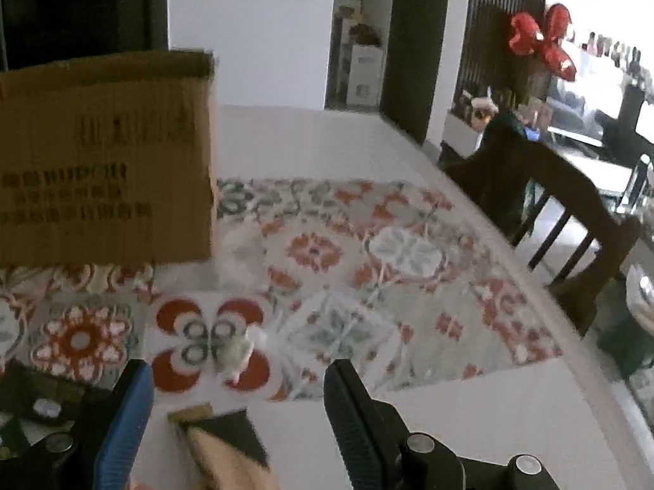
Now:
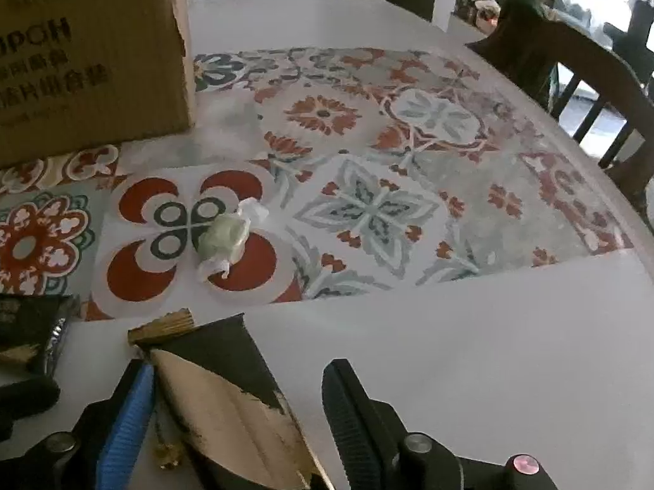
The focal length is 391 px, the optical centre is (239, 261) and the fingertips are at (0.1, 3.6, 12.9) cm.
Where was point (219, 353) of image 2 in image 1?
[230, 431]
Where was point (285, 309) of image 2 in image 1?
[274, 406]
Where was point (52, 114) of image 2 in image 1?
[102, 232]
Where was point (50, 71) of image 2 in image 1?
[106, 200]
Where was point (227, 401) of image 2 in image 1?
[236, 461]
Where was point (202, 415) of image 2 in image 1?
[219, 469]
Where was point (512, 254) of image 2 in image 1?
[446, 370]
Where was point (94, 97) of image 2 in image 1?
[138, 225]
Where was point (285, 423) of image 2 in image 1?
[270, 477]
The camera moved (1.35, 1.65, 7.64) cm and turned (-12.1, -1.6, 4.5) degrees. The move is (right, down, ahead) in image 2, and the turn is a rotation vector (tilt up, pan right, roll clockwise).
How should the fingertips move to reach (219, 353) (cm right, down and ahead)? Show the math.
In image 1: (230, 431)
Lens distortion: small
With the camera's turn undone = (230, 431) rotated by (12.1, 1.6, -4.5) degrees = (251, 340)
Parallax in x = 251 - 219 = 32 px
Pixels from centre = 251 - 239 = 12 px
Depth = (focal length * move right - pixels from centre * move ahead) / parallax = (391 * 1.35 - 12 * 7.64) / 32 = (527.85 - 91.68) / 32 = 436.17 / 32 = 13.6 cm
Right of the camera = (x - centre x) * depth / focal length = (219 - 239) * 13.6 / 391 = -0.7 cm
Down from the camera = (y - centre y) * depth / focal length = (353 - 261) * 13.6 / 391 = 3.2 cm
From the fingertips = (right, down, depth) - fingertips = (-0.7, 3.2, 13.6) - (0.1, 3.6, 12.9) = (-0.8, -0.4, 0.7) cm
If I closed now, would that point be between the fingertips? maybe
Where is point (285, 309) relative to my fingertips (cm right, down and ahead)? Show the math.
In image 1: (274, 406)
Lens distortion: small
With the camera's turn undone = (274, 406) rotated by (12.1, 1.6, -4.5) degrees = (291, 315)
Parallax in x = 291 - 285 = 6 px, too small to triangulate
Depth by eye ≈ 15.6 cm
Right of the camera = (x - centre x) * depth / focal length = (285 - 239) * 15.6 / 391 = 1.8 cm
Down from the camera = (y - centre y) * depth / focal length = (309 - 261) * 15.6 / 391 = 1.9 cm
From the fingertips = (right, down, depth) - fingertips = (1.8, 1.9, 15.6) - (0.1, 3.6, 12.9) = (1.7, -1.7, 2.7) cm
If I closed now, would that point be between the fingertips? no
